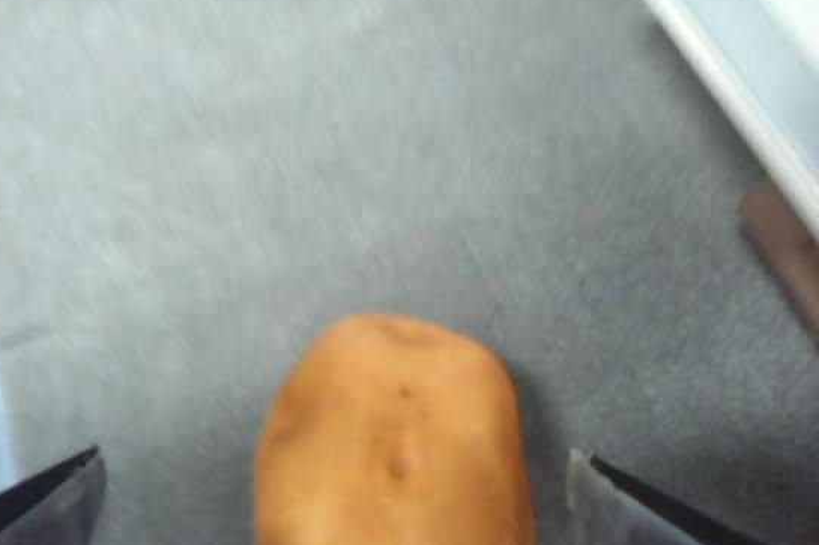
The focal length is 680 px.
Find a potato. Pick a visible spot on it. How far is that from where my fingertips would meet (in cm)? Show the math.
Where the fingertips would meet: at (349, 466), depth ≈ 13.4 cm
Potato: at (391, 494), depth ≈ 12.6 cm
Ahead = object depth − fingertip depth = 12.6 − 13.4 = -0.8 cm
Right of the fingertips ≈ 0.8 cm
Down from the fingertips ≈ 0.4 cm
Straight-line distance = √(ahead² + right² + down²) = √((-0.8)² + 0.8² + 0.4²) = 1.2 cm
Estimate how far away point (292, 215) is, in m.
0.205
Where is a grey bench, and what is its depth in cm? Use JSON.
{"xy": [233, 174], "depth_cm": 21.2}
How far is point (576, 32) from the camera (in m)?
0.209
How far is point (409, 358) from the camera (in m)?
0.137
